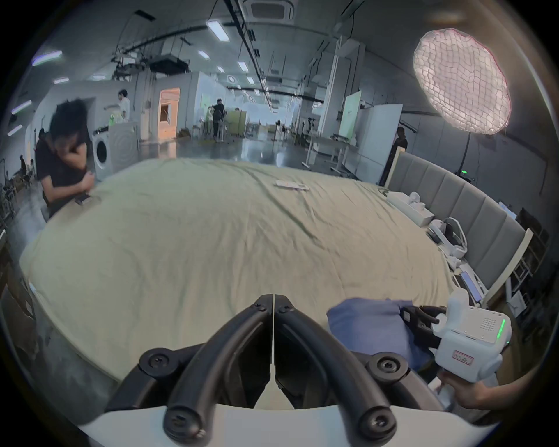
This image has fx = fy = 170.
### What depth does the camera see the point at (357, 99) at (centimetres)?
302.4 cm

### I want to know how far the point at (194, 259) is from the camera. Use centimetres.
30.5 cm

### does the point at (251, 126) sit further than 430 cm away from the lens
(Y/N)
Y

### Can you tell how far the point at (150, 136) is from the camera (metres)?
4.902 m

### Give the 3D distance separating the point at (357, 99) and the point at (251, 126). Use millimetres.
4150 mm

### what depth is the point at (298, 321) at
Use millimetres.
73 mm

